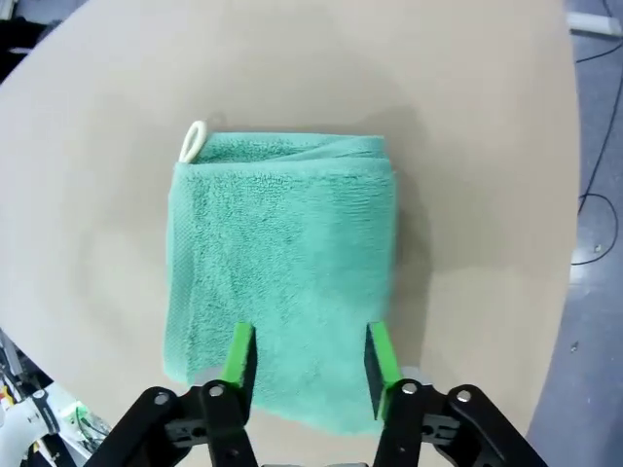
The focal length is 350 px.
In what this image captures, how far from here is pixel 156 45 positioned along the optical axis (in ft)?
0.824

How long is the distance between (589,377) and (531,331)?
1.157 metres

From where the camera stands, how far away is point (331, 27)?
19.1 cm

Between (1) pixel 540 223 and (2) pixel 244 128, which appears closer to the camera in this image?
(1) pixel 540 223

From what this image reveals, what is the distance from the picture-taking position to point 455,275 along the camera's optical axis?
19.3cm

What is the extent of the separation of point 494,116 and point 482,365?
0.148m

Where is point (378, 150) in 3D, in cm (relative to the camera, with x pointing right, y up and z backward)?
(3.4, 4.7, -17.8)

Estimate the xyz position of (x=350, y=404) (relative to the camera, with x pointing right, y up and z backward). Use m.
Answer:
(0.021, -0.093, -0.185)

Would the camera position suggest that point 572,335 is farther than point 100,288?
Yes

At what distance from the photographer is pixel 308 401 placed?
0.194 meters

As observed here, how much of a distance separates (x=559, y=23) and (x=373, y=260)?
0.177 m

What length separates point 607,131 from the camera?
0.734 m

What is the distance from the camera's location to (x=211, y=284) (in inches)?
9.11

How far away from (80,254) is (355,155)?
0.357 m

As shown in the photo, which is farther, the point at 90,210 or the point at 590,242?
the point at 590,242

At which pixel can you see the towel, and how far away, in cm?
(283,253), 20.4 cm

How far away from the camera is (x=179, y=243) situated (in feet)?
0.775

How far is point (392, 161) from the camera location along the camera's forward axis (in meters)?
0.195
